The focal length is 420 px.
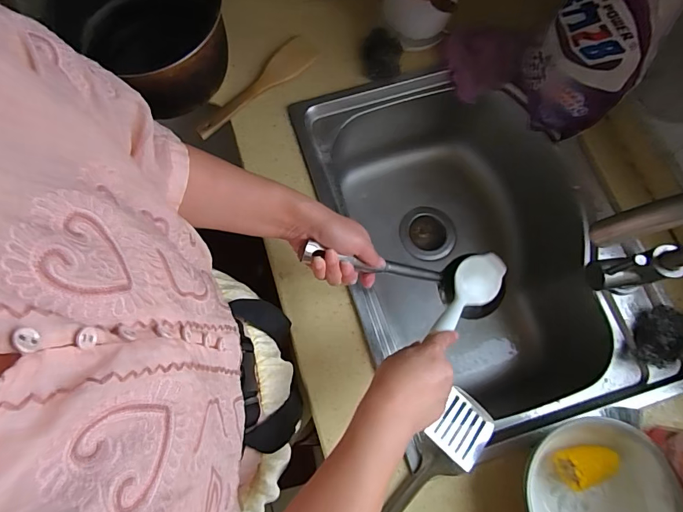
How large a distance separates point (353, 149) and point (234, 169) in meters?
0.40

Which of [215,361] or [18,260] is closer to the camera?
[18,260]

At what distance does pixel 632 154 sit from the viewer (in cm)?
66.9

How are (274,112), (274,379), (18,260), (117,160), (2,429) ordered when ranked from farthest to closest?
(274,112) → (274,379) → (117,160) → (18,260) → (2,429)

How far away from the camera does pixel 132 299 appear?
0.710 feet

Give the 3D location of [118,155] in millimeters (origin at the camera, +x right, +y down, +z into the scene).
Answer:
(-143, -64, 255)

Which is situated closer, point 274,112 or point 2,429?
point 2,429

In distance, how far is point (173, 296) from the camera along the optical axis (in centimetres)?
25.2

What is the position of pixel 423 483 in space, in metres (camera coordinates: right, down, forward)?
(0.099, 0.283, 0.526)

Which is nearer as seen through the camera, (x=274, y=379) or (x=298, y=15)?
(x=274, y=379)

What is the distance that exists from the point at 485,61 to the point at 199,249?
0.58 m

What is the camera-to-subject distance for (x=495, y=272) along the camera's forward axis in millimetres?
589

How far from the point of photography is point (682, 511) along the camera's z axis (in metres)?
0.49

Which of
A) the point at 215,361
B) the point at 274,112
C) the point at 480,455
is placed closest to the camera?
the point at 215,361

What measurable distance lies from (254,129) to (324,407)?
0.43m

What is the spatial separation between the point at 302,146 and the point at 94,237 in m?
0.48

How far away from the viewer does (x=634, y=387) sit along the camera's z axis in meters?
0.58

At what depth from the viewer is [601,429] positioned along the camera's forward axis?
52.1cm

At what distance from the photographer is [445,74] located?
27.51 inches

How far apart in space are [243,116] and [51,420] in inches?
22.68

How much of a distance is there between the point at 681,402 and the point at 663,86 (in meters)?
0.41

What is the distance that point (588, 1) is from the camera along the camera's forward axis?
1.847ft

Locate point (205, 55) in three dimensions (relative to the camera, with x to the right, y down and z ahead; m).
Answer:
(-0.188, -0.274, 0.556)
